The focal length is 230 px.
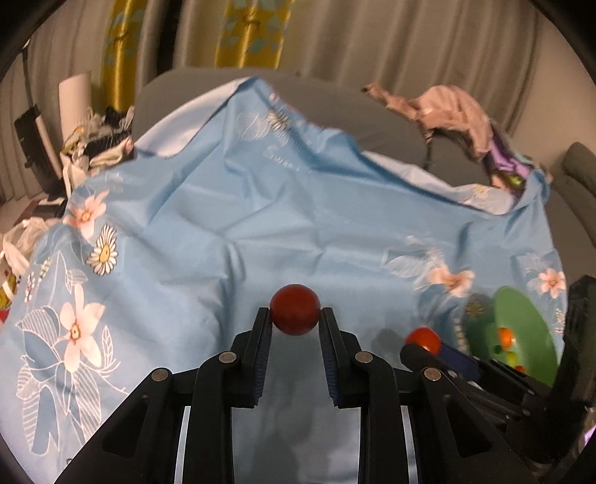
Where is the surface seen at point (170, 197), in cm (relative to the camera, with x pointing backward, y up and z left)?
(-30.6, 8.8, 19.2)

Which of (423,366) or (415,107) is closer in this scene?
(423,366)

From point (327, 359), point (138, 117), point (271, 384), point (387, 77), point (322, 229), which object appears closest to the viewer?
point (327, 359)

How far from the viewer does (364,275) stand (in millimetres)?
277

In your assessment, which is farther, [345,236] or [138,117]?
[138,117]

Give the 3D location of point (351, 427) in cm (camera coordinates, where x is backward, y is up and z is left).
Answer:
(-16.1, -15.6, -5.0)

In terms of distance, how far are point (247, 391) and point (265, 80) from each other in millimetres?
540

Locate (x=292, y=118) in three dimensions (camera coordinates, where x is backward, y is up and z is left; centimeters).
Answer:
(-38.6, 26.3, 0.9)

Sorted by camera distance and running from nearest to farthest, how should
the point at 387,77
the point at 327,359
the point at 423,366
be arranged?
1. the point at 327,359
2. the point at 423,366
3. the point at 387,77

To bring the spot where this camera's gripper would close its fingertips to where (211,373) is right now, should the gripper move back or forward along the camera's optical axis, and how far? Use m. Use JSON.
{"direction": "back", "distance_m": 0.063}

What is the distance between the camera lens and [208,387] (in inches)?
2.40

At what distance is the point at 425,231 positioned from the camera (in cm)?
39.1

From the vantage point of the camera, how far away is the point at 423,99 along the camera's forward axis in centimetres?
44.6

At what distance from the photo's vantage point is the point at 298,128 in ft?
1.298

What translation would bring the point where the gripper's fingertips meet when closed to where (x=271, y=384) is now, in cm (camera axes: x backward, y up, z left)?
(-4.9, -8.0, 2.2)

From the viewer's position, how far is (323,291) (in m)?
0.262

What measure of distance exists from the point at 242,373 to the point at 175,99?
55.9cm

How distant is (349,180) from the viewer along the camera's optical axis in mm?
483

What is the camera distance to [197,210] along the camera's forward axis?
303mm

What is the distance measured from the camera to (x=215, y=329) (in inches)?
6.88

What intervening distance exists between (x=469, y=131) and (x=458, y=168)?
0.116m

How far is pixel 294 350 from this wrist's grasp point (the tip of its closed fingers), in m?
0.096

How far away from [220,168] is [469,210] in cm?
62.4

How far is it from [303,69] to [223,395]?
0.979 m

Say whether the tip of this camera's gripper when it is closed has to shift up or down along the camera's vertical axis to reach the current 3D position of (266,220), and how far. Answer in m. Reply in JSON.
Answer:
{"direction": "up", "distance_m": 0.079}

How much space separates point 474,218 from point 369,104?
1.304ft

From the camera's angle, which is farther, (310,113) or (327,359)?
(310,113)
